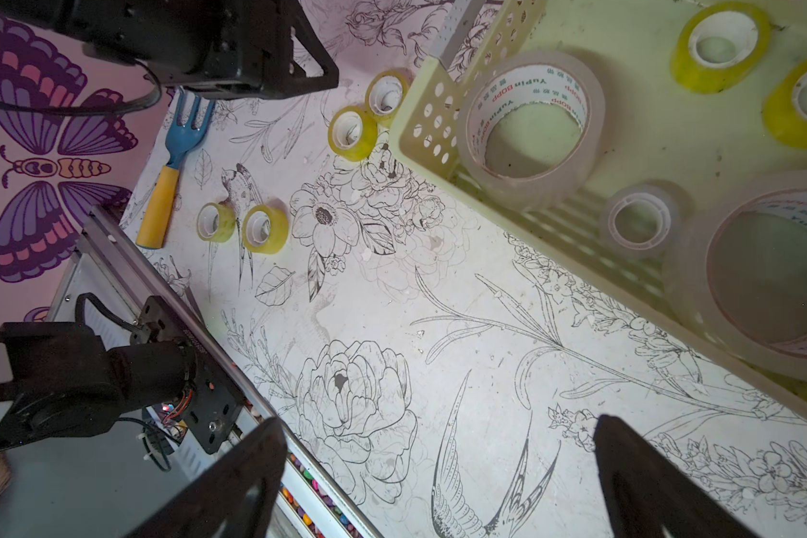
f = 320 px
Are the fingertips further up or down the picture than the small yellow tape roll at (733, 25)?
Down.
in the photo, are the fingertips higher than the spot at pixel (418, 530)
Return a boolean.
True.
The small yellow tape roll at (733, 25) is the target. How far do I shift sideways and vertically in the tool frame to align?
Right by 18.9 centimetres, up by 11.8 centimetres.
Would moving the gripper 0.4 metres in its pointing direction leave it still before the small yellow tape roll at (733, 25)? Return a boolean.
False
